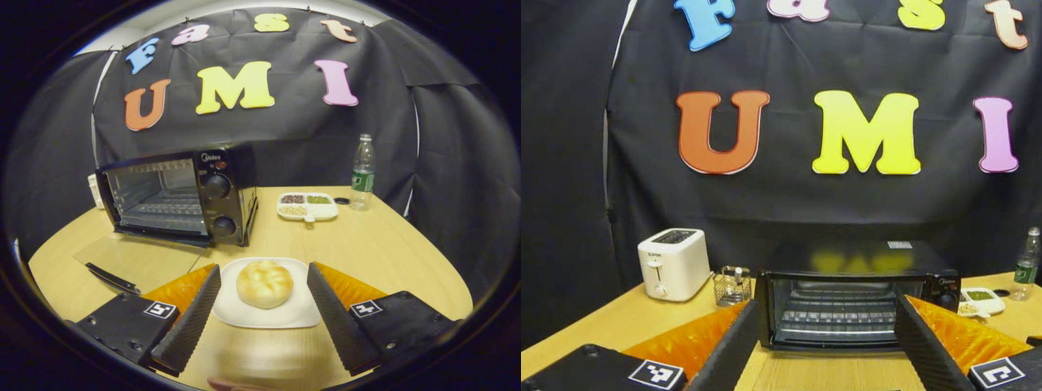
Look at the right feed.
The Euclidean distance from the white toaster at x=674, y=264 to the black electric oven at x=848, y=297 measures 37 cm.
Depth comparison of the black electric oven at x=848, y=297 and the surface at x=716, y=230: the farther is the surface at x=716, y=230.
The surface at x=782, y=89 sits 86 cm from the camera.
